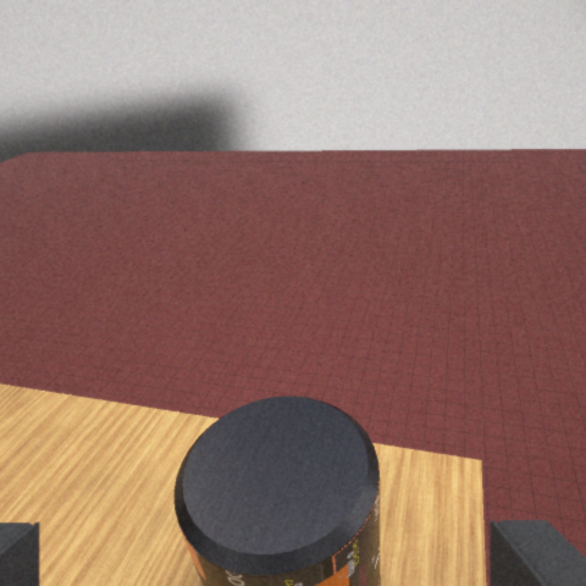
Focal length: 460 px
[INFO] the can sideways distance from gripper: 0.1 centimeters right
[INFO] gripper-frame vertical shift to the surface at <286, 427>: 0.9 centimeters up
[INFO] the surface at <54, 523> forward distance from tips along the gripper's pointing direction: 16.8 centimeters
